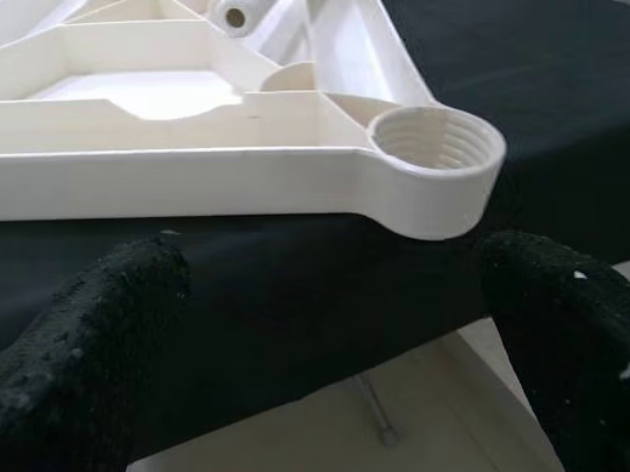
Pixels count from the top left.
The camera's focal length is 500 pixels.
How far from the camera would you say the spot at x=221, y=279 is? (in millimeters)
194 millimeters, roughly.
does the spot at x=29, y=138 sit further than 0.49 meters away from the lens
No.
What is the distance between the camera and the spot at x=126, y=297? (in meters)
Somewhere near 0.075 meters.
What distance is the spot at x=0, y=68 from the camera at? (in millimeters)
It's roughly 259 millimeters from the lens.
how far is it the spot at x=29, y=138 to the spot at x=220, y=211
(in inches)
Somewhere around 3.7 inches.
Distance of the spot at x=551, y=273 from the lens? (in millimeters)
It's 80 millimeters away.
